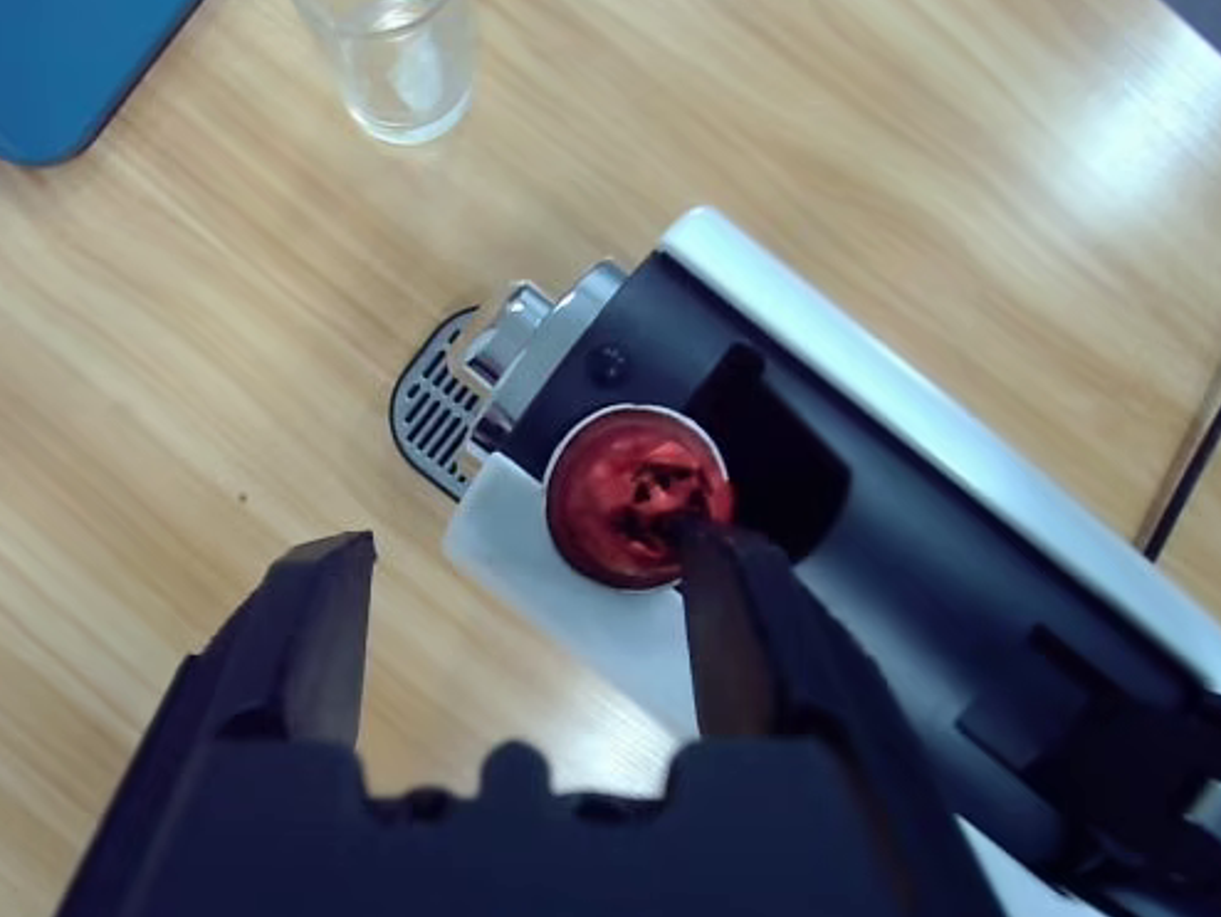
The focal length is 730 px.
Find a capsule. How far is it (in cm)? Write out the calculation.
Location: (633, 495)
Endpoints: (570, 565), (696, 426)
Apparent size = √((696 − 570)² + (565 − 426)²) = 188 px
Real size ≈ 3.5 cm
Distance = focal length × real size ÷ apparent size = 730 × 3.5 ÷ 188 = 13.6 cm
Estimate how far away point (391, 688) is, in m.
0.365
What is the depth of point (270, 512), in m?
0.361
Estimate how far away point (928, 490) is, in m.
0.141
